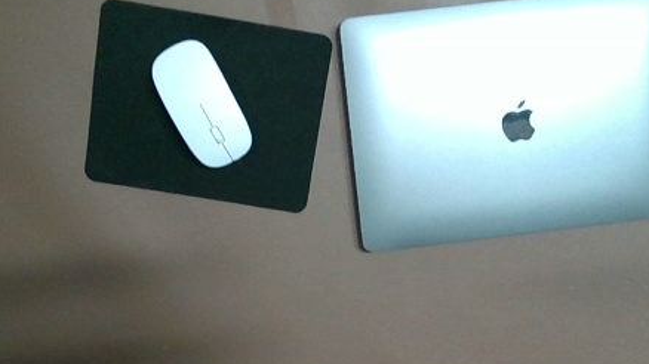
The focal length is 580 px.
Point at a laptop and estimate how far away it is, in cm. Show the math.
Position in the image: (519, 116)
Endpoints: (505, 1), (531, 231)
Span in pixels = sqrt((531 - 505)^2 + (231 - 1)^2) = 231 px
True span: about 20.8 cm
Depth = focal length * true span / span in pixels = 580 * 20.8 / 231 = 52.2 cm
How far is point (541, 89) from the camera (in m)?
0.516
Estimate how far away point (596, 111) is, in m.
0.521
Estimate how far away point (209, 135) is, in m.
0.502
